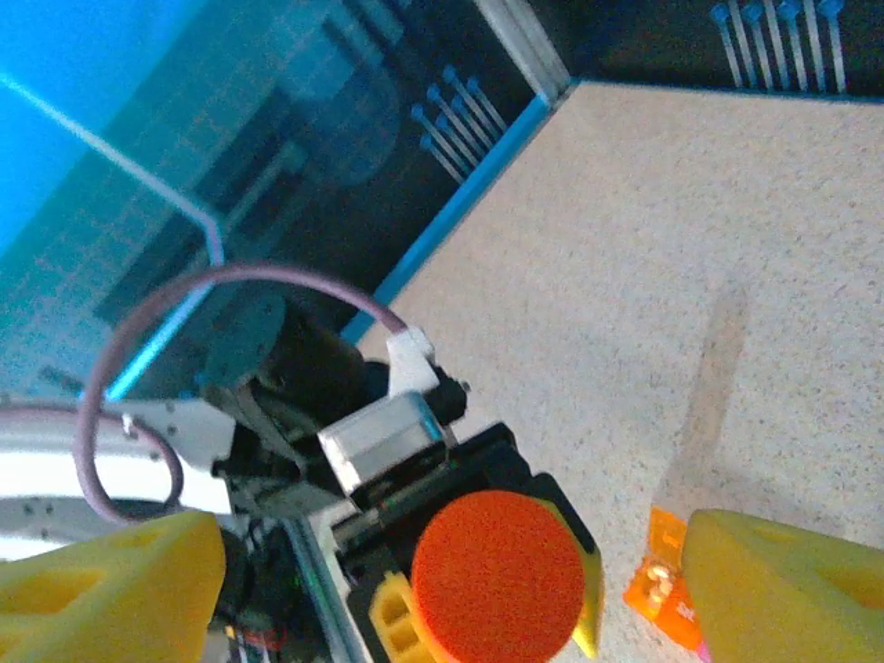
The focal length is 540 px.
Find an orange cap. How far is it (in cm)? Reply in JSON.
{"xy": [499, 586], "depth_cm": 15.1}
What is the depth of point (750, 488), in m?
0.391
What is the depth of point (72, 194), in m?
0.626
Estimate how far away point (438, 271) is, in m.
0.775
